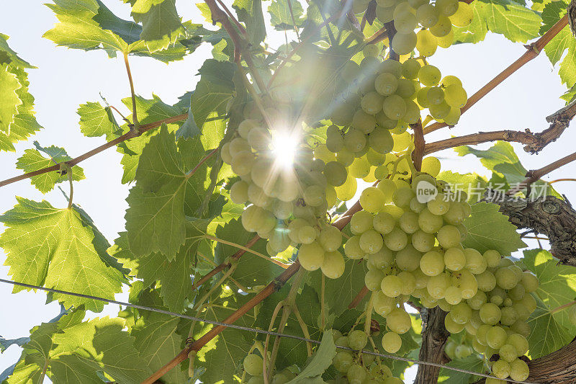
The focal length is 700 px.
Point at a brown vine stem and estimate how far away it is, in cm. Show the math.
Location: (227, 320)
Endpoints: (142, 382), (299, 264)
Apparent size = √((299 − 142)² + (382 − 264)²) = 196 px
Real size ≈ 19.2 cm
Distance from the camera = focal length × real size ÷ apparent size = 700 × 19.2 ÷ 196 = 68.6 cm
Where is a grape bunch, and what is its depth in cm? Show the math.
Location: (498, 315)
Endpoints: (497, 251), (501, 378)
Apparent size = √((501 − 497)² + (378 − 251)²) = 127 px
Real size ≈ 12.0 cm
Distance from the camera = focal length × real size ÷ apparent size = 700 × 12.0 ÷ 127 = 66.1 cm
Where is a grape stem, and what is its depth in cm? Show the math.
Location: (509, 70)
Endpoints: (424, 133), (567, 21)
Apparent size = √((567 − 424)² + (133 − 21)²) = 182 px
Real size ≈ 19.8 cm
Distance from the camera = focal length × real size ÷ apparent size = 700 × 19.8 ÷ 182 = 76.2 cm
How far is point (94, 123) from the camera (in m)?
0.97
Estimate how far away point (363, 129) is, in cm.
62.7
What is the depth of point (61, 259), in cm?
86.3
